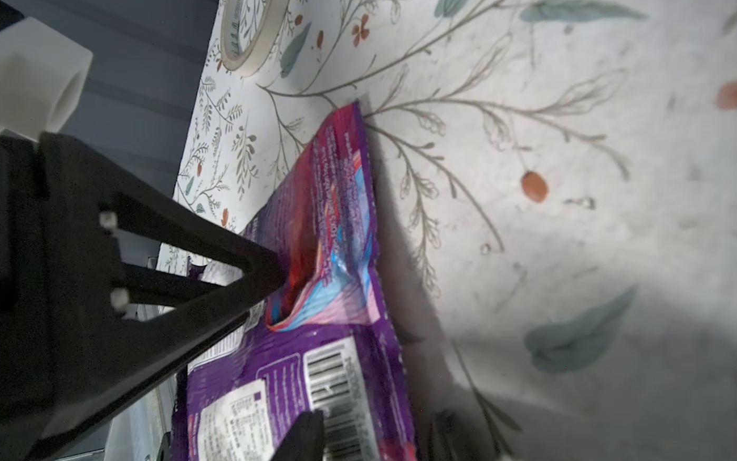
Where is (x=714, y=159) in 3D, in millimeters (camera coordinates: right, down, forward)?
(62, -12, 61)

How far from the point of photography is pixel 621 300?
0.225 feet

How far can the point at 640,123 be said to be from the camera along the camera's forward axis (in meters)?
0.069

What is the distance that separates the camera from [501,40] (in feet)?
0.311

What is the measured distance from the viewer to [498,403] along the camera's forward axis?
3.36 inches

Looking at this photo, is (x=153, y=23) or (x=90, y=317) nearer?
(x=90, y=317)

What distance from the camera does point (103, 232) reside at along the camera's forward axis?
0.090 meters

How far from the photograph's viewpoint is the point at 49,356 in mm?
71

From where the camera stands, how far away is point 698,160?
0.062 meters

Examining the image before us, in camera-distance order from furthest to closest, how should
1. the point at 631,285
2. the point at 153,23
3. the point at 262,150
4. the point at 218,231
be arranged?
1. the point at 153,23
2. the point at 262,150
3. the point at 218,231
4. the point at 631,285

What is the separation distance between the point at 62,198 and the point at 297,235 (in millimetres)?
69

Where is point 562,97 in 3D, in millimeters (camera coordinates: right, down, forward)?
(46, -29, 81)

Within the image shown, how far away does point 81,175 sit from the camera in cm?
9.3

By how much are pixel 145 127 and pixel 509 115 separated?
388 mm

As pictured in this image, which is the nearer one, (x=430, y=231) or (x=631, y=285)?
(x=631, y=285)

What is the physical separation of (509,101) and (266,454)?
0.122m

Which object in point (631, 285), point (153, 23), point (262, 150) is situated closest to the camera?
point (631, 285)

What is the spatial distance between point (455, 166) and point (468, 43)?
0.112 feet

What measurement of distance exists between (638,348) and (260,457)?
110 mm

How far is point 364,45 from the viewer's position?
0.140 metres

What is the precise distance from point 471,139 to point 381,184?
3.7 cm

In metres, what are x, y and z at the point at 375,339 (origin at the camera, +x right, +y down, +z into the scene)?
(0.002, 0.029, 0.103)

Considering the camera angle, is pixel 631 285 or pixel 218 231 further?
pixel 218 231
